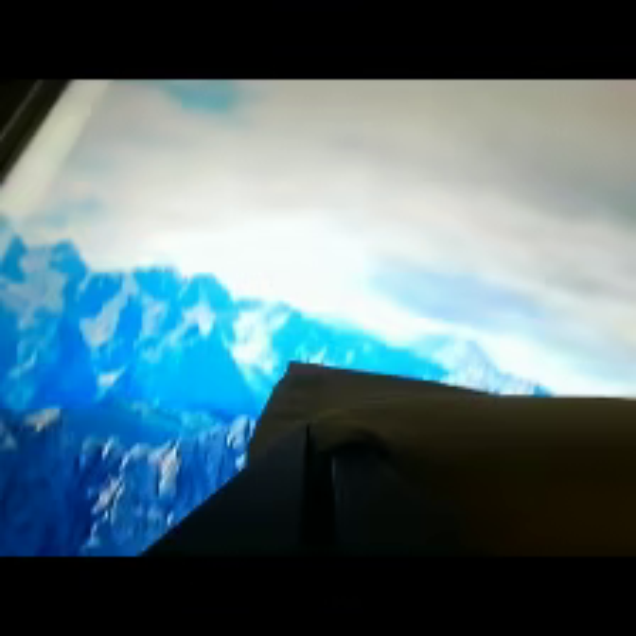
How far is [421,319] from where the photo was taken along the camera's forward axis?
1.511 ft

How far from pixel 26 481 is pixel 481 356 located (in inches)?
12.20

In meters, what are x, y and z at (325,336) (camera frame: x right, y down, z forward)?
(0.019, 0.004, 0.466)

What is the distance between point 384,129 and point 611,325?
0.718 ft

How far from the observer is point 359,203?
0.502 meters

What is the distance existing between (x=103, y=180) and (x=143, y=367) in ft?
0.542

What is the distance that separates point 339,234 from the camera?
0.493 meters

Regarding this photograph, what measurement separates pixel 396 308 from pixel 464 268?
0.180ft

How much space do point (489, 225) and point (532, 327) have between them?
8.1 cm

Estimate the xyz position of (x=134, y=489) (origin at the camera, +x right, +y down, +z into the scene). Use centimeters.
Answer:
(-10.5, 10.3, 44.1)

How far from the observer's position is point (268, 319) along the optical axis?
0.476 metres

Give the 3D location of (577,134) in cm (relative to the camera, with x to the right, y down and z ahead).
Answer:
(20.4, -14.3, 49.6)

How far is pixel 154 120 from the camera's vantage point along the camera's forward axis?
0.556 m

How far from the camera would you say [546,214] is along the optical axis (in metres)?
0.476

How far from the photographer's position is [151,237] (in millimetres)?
512

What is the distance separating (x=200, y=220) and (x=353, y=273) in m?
0.125

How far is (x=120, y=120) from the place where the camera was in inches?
22.05

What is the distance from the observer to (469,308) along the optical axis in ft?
1.506
